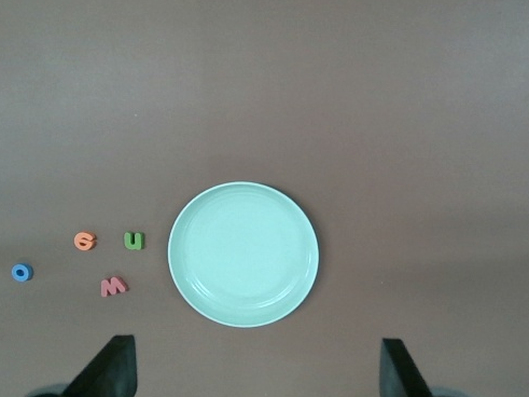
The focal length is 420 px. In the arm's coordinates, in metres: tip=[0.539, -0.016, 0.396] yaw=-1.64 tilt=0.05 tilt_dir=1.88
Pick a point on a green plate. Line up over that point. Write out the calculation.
Green plate: at (244, 252)
Going straight down, the gripper lands at: (291, 203)
Offset right in the image ≈ -0.064 m
Offset up in the image ≈ -0.070 m
Image right, in the arm's axes = (cos(yaw), sin(yaw)) = (cos(-1.64), sin(-1.64)) = (-0.069, -0.998)
Image up, in the arm's axes = (-sin(yaw), cos(yaw)) = (0.998, -0.069)
Move = offset right × image right + offset up × image up = -0.064 × (-0.069, -0.998) + (-0.070) × (0.998, -0.069) = (-0.065, 0.069) m
Goal = tip + move = (0.539, -0.016) + (-0.065, 0.069) = (0.474, 0.053) m
Distance to move = √((-0.065)² + 0.069²) = 0.095 m
Lined up to begin with (within 0.02 m)? 0.095 ≥ 0.02, so no
